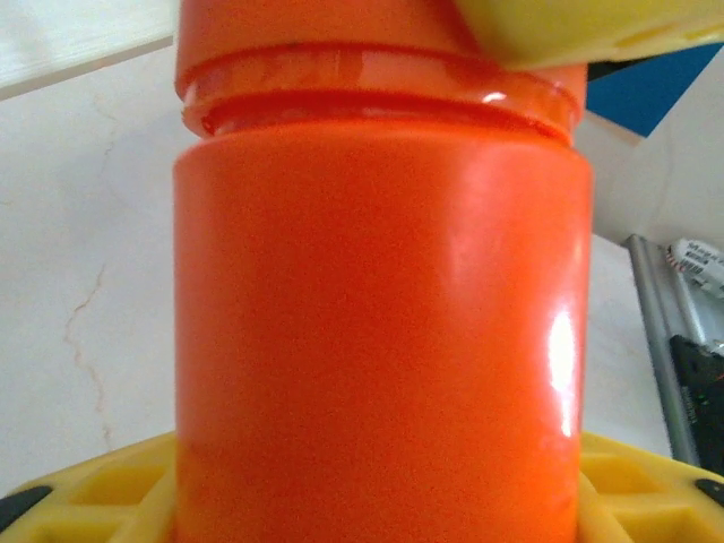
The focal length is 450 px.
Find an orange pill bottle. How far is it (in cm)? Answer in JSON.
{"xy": [379, 328], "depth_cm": 4.8}
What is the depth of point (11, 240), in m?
0.33
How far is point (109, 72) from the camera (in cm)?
52.3
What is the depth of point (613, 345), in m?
0.46
